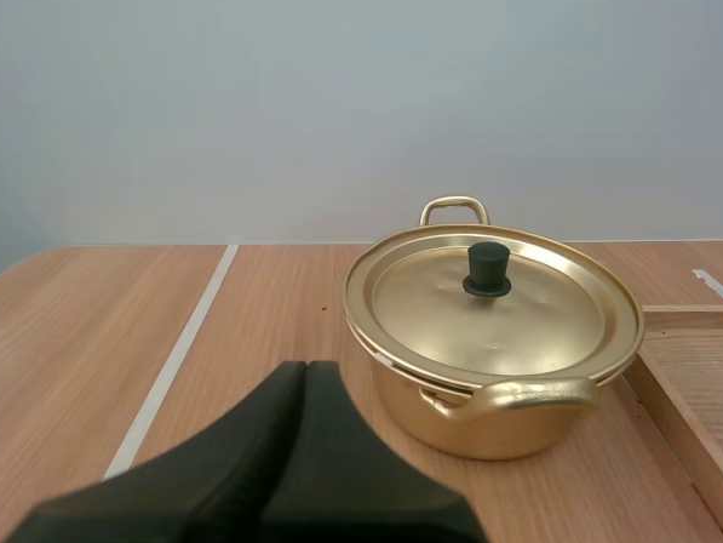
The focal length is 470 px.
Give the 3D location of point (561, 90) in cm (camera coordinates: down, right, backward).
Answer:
(-15.7, 17.3, -40.4)

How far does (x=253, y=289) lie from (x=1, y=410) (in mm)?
197

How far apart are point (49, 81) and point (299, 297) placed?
296mm

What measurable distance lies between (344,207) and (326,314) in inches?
5.18

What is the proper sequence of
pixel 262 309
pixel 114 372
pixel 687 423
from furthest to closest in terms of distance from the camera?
pixel 262 309 → pixel 114 372 → pixel 687 423

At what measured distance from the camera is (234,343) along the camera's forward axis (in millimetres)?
358

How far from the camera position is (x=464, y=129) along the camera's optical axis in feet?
1.397

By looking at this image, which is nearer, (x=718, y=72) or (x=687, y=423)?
(x=687, y=423)

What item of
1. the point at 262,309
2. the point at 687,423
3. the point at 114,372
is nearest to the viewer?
the point at 687,423

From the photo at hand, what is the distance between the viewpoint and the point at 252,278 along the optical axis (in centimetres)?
44.0

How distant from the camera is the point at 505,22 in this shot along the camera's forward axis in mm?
375

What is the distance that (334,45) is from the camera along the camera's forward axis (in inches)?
15.31

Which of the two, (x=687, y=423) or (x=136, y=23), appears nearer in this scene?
(x=687, y=423)

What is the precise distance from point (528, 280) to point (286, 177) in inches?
10.37

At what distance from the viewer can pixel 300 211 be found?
0.477m

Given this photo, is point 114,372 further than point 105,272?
No

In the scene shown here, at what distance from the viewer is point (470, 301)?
26.7 centimetres

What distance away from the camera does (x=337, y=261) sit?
465mm

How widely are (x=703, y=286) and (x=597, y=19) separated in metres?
0.246

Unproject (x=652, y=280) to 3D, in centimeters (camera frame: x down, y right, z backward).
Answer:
(0.8, 26.1, -42.2)

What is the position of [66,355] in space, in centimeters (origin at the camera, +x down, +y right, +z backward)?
(6.3, -22.0, -34.7)

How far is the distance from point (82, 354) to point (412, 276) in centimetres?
25.1

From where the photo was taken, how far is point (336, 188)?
18.21 inches
